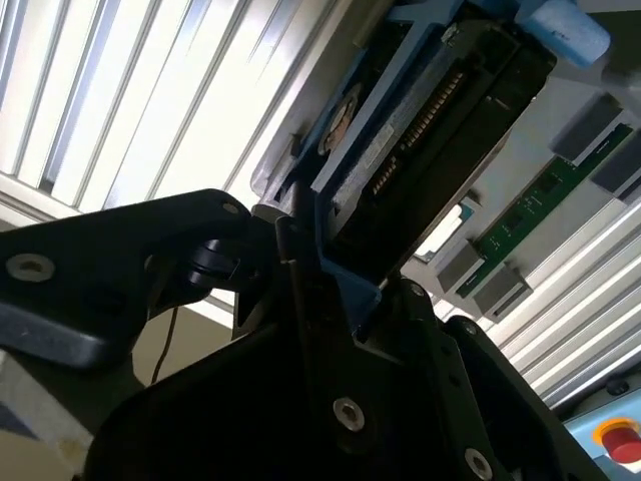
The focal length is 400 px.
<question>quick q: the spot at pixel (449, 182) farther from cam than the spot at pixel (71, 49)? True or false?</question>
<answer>False.</answer>
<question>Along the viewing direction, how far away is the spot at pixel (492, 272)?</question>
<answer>25.1 centimetres.</answer>
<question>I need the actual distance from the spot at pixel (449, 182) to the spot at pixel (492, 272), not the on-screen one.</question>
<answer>17.7 centimetres.</answer>
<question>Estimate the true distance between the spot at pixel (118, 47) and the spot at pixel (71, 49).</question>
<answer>2.7 centimetres.</answer>
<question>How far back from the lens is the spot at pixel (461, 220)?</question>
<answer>25.0 centimetres.</answer>
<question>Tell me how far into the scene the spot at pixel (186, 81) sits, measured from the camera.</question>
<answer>22.7 centimetres.</answer>
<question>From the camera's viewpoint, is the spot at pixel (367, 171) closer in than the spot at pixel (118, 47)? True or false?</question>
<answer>True.</answer>
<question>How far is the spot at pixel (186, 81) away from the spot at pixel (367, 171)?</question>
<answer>16.7 centimetres.</answer>
